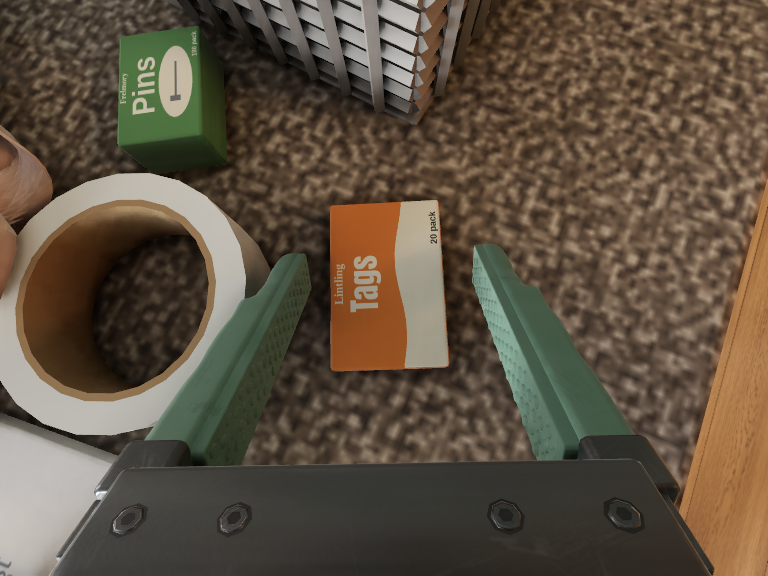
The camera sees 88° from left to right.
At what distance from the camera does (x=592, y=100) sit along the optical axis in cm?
20.4

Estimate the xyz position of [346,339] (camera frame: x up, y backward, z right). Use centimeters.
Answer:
(-2.2, -16.9, -1.6)

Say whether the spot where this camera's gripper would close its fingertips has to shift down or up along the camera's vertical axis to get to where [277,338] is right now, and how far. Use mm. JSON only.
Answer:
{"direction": "down", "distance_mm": 25}

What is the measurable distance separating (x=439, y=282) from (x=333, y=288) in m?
0.046

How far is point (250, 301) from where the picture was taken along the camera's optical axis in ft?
0.427

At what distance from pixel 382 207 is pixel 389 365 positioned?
2.78 inches

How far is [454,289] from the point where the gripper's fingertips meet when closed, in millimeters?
38

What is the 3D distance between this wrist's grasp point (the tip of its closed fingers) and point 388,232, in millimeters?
19

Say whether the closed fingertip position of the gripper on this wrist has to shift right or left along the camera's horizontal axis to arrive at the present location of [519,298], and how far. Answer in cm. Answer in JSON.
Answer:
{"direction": "right", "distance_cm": 3.9}

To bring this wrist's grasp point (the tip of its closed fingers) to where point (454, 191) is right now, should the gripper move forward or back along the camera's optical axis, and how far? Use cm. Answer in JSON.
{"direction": "forward", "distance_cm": 3.0}

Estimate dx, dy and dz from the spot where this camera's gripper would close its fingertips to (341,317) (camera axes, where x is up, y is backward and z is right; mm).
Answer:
(-22, -3, -21)

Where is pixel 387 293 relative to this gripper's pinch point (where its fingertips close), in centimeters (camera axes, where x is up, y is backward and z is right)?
(-1.1, -0.4, -0.1)

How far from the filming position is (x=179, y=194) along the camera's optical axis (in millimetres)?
165

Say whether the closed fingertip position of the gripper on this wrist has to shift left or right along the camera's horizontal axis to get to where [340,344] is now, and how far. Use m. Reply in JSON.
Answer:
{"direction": "left", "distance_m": 0.021}

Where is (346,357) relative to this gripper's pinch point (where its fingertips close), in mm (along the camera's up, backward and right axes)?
(-38, 0, -18)

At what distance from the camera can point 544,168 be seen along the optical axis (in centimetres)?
19.8

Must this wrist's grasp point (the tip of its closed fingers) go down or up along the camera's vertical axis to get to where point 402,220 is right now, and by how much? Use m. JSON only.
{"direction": "up", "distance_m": 0.022}

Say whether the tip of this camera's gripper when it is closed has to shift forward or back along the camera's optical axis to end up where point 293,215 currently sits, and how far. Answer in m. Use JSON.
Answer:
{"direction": "forward", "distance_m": 0.032}

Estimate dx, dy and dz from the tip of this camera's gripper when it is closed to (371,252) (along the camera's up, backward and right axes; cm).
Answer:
(0.7, -0.9, -0.8)

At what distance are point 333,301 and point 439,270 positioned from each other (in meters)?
0.048
